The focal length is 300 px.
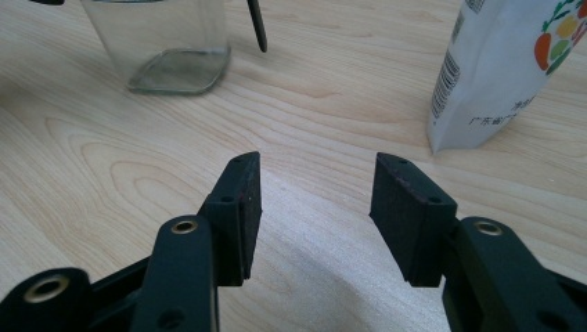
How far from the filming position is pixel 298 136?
0.18 meters

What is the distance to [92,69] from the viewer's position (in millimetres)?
242

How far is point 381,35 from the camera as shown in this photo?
269 millimetres

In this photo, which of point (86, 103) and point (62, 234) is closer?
point (62, 234)

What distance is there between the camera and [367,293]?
121 mm

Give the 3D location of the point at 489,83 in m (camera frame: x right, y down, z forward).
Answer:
(0.092, -0.039, 0.140)

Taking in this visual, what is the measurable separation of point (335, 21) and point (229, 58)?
0.378 ft

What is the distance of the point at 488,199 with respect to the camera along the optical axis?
0.15 m

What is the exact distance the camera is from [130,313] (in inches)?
2.30

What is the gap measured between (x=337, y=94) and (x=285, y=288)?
0.14m

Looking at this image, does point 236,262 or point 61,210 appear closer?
point 236,262

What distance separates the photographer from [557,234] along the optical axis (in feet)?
0.45

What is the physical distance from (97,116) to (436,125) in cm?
21.4

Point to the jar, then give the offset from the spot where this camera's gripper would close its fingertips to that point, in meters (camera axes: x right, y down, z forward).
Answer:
(175, 47), offset (-0.086, -0.084, 0.085)

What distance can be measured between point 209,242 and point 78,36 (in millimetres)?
319

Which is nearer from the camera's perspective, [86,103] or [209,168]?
[209,168]

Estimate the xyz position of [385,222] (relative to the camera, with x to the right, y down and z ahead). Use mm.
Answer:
(29, 18, 94)

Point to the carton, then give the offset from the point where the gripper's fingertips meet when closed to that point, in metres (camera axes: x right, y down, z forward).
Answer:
[500,76], offset (0.087, -0.048, 0.025)

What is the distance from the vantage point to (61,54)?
26.0 cm
